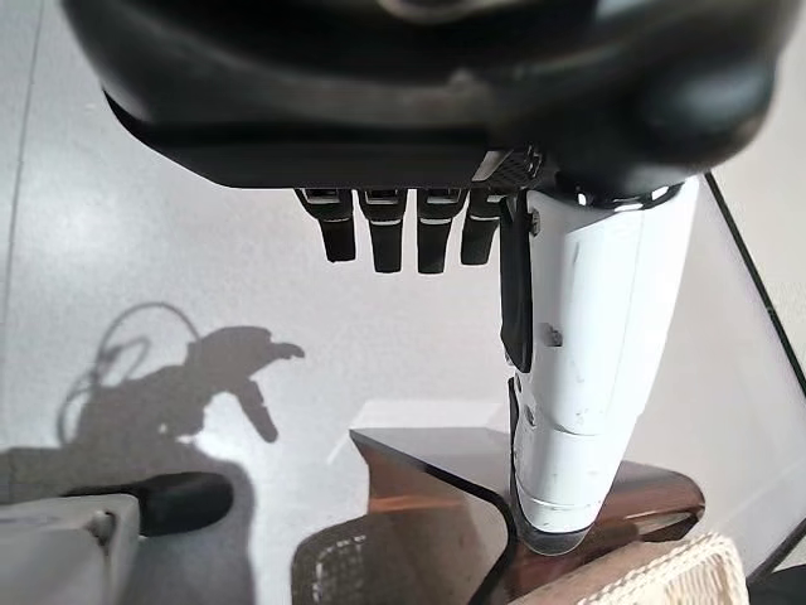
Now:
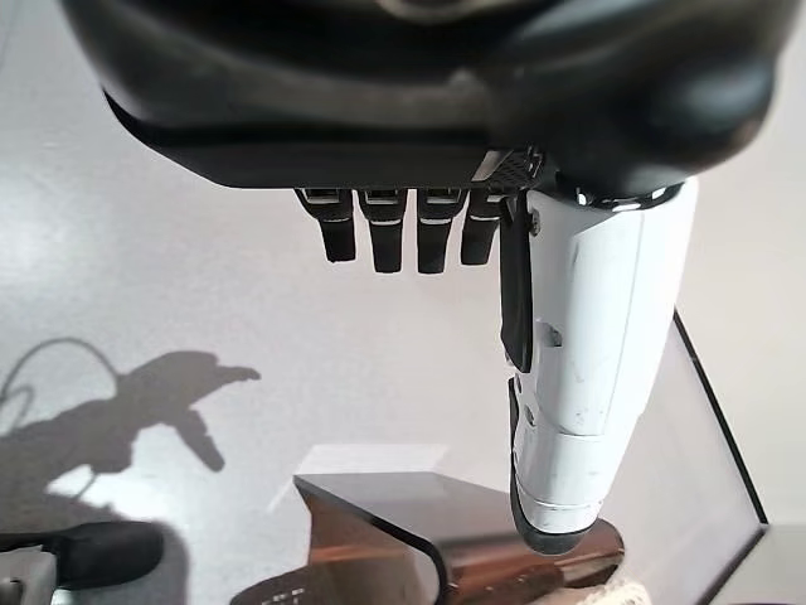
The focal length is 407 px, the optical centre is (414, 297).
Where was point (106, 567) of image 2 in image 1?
[181, 513]
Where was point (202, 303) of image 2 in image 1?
[250, 263]
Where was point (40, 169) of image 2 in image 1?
[86, 136]
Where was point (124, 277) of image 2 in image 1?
[174, 241]
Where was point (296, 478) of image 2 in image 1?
[352, 432]
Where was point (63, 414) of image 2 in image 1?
[131, 372]
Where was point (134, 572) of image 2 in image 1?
[207, 518]
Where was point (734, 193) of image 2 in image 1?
out of view
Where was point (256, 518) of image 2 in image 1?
[316, 470]
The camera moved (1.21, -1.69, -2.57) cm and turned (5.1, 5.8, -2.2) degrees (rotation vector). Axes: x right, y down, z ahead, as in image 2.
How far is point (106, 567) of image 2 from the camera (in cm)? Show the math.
Same point in image 1: (181, 513)
Lens distortion: small
Corrected for the turn = (181, 513) rotated by (-5.1, -5.8, 2.2) degrees = (97, 568)
Shift in x = 97 - 106 = -9 px, too small to triangulate
Depth ≈ 44.1 cm
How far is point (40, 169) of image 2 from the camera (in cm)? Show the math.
Same point in image 1: (86, 136)
Lens distortion: small
Corrected for the turn = (86, 136) rotated by (-5.1, -5.8, 2.2) degrees = (31, 150)
Shift in y = 150 - 169 = -19 px
Pixels from centre = 150 - 297 = -147 px
Depth = (focal length · move down - pixels from centre · move ahead) / shift = (407 · (-1.69) - (-147) · (-2.57)) / (-19) = (-687.83 - 377.79) / (-19) = -1065.62 / (-19) = 56.1 cm
